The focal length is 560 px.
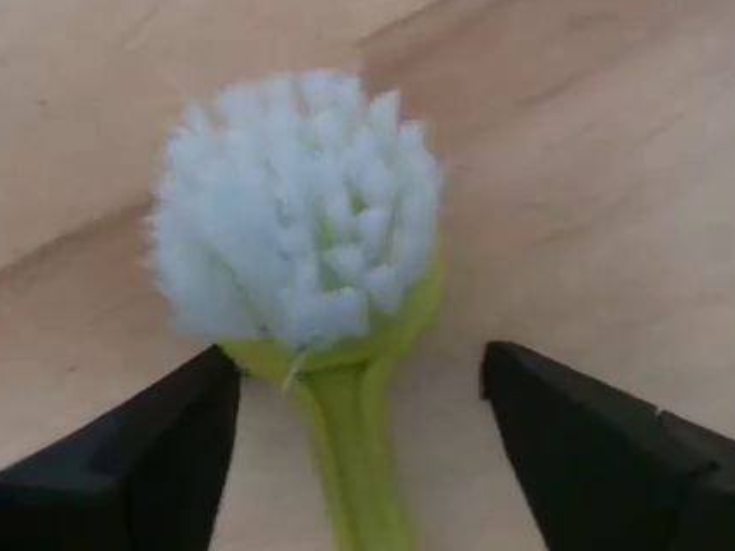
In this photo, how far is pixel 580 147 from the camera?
0.10m

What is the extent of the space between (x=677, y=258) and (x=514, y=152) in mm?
37

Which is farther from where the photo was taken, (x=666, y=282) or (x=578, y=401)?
(x=666, y=282)

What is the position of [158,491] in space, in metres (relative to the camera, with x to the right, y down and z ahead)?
(-0.025, 0.026, 0.065)

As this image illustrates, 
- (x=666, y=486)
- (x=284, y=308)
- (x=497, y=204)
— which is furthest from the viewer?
(x=497, y=204)

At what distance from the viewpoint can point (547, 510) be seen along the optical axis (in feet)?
0.29

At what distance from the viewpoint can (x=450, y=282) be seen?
0.360 feet

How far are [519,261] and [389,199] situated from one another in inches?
1.39

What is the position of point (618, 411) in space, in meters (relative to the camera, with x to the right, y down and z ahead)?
(0.033, 0.018, 0.077)

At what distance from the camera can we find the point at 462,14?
9.9 cm

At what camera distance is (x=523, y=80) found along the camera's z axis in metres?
0.10

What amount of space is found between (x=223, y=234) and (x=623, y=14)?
0.08 metres

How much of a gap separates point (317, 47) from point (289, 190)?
0.03 meters

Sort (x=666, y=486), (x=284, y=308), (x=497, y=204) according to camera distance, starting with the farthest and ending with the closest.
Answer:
(x=497, y=204)
(x=284, y=308)
(x=666, y=486)

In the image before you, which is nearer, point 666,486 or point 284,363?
point 666,486

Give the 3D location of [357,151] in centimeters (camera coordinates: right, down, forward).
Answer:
(-0.2, -1.9, 8.7)

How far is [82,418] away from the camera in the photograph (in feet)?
0.37

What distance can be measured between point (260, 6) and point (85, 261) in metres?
0.06

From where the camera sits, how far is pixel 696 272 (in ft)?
0.37

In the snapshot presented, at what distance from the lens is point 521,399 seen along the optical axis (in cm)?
9.6

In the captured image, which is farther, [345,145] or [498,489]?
[498,489]

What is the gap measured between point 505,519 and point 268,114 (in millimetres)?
96

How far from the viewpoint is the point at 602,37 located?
10.1 cm
